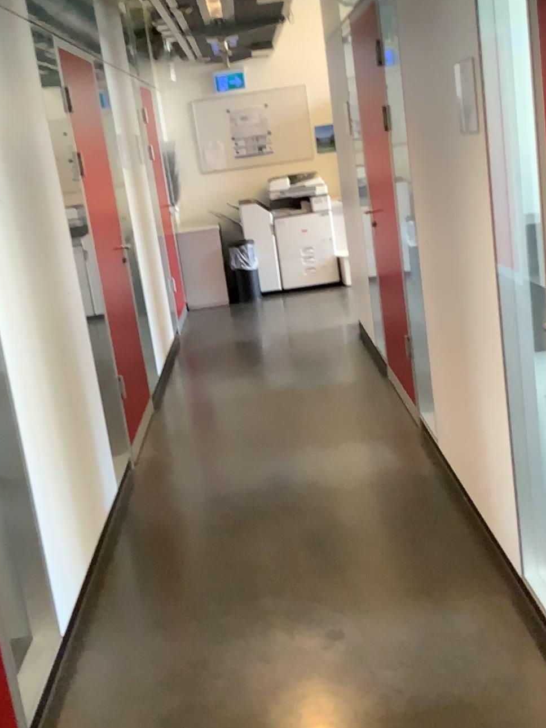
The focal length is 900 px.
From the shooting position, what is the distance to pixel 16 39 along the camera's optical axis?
3265 millimetres

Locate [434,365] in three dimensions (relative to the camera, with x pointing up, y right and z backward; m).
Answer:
(-0.01, 0.69, -3.83)

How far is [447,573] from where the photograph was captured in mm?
3152

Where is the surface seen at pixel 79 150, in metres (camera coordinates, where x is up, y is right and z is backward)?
(1.05, -0.95, -4.35)

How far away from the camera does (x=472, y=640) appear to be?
2.74 meters

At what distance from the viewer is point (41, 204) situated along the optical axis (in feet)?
11.0

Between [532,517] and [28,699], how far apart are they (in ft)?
5.10

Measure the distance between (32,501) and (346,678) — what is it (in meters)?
1.11

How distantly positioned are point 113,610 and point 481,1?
7.59 feet

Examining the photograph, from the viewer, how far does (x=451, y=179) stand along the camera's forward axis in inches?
121

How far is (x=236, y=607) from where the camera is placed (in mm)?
3142

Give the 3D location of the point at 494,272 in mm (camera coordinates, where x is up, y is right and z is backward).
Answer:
(277, 669, -2723)

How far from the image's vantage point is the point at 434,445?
13.7ft

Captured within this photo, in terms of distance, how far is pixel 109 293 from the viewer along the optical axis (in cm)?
457

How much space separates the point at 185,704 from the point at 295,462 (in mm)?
1861

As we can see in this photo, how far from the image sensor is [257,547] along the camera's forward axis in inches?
140
